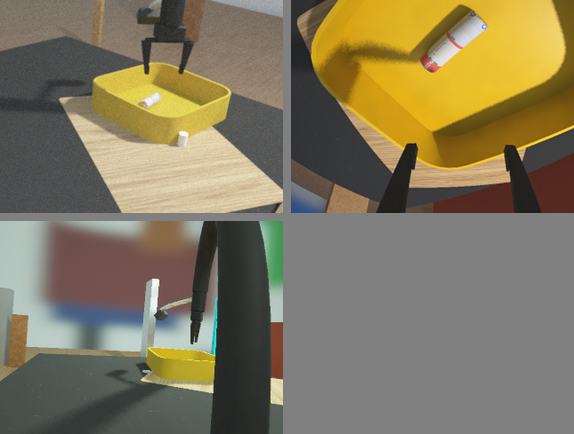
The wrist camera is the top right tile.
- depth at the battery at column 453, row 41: 15 centimetres
